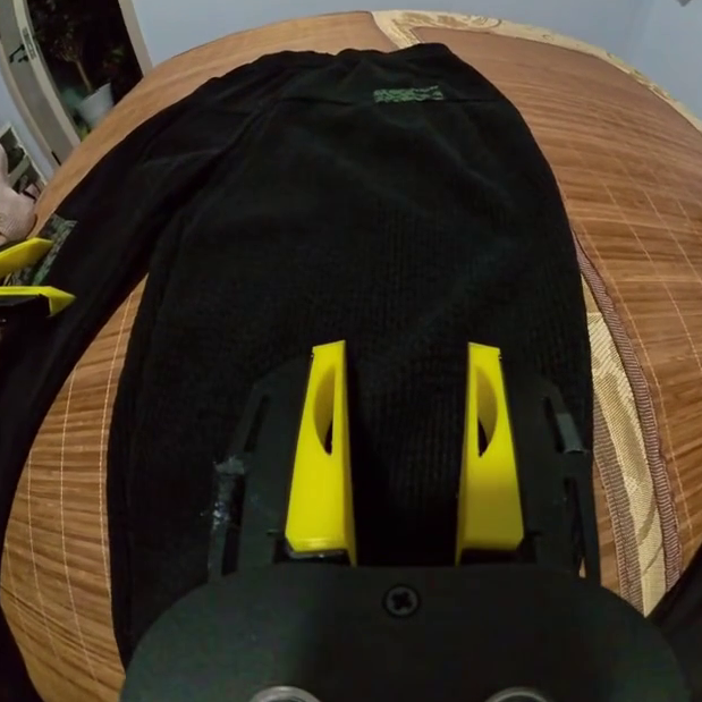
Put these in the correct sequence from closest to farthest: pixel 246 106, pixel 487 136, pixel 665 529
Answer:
pixel 665 529 → pixel 487 136 → pixel 246 106

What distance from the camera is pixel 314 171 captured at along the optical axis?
261 millimetres

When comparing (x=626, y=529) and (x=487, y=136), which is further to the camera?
(x=487, y=136)

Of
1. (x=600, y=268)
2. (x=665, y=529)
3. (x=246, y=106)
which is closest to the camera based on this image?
(x=665, y=529)

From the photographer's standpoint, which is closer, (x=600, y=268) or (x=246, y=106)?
(x=600, y=268)

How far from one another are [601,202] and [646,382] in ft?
0.636

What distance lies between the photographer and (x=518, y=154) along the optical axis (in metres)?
0.238

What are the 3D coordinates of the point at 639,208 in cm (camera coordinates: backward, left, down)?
(-22.2, -29.7, -16.0)

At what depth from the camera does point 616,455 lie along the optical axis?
14.0 cm

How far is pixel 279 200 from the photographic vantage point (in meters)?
0.249

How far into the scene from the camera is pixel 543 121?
11.94 inches

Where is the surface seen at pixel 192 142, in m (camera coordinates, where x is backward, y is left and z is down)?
(-0.333, 0.213, -0.261)

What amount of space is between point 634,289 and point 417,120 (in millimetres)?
273

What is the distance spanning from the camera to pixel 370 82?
35.2 cm

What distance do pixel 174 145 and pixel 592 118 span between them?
607mm

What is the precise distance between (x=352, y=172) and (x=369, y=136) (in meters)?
0.066

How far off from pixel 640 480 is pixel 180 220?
0.409 m

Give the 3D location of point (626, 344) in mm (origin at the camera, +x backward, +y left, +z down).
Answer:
(-166, -192, -7)

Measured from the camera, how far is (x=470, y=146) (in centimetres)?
25.3

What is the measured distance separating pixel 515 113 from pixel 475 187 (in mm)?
173

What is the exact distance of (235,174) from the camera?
28.0 centimetres

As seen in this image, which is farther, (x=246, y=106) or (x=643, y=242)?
(x=246, y=106)

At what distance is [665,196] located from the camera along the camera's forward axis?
230mm
